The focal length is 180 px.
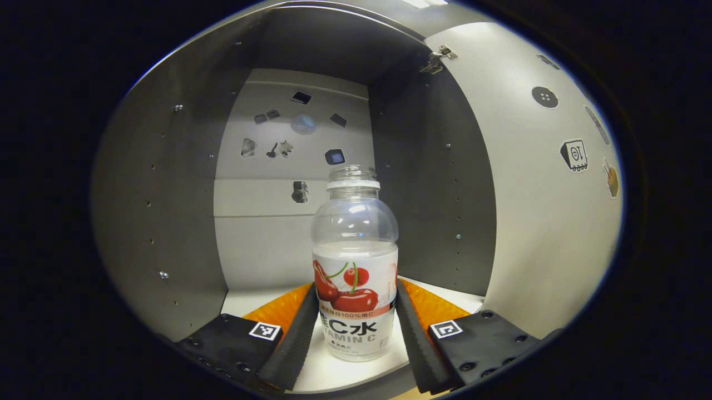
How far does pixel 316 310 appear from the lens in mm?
113

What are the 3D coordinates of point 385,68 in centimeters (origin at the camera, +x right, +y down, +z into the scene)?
(9.6, -46.8, 39.3)

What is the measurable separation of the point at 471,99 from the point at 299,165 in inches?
15.62

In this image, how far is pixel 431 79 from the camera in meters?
0.266

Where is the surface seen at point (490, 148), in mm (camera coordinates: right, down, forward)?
(187, -83, 183)

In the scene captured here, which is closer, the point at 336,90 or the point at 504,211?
the point at 504,211

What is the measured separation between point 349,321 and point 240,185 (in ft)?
1.191

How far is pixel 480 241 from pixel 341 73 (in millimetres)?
632

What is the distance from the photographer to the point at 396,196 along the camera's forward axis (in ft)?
1.337

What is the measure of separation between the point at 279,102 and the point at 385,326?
549 millimetres

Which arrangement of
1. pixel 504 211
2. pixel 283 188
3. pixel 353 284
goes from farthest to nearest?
pixel 283 188 > pixel 504 211 > pixel 353 284

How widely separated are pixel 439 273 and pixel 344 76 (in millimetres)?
677

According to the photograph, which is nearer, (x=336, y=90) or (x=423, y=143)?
(x=423, y=143)

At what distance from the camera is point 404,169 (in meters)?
0.380

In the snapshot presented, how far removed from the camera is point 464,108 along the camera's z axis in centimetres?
21.9

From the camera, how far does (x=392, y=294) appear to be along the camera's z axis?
0.111 meters

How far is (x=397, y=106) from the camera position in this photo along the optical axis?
0.381 meters

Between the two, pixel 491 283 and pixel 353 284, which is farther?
pixel 491 283

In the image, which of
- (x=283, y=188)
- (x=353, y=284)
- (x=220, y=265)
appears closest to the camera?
(x=353, y=284)

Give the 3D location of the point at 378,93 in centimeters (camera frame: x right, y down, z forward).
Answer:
(7.4, -38.1, 45.4)

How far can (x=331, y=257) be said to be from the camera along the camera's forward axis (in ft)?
0.338

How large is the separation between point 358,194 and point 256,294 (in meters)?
0.326

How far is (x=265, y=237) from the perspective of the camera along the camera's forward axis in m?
0.352
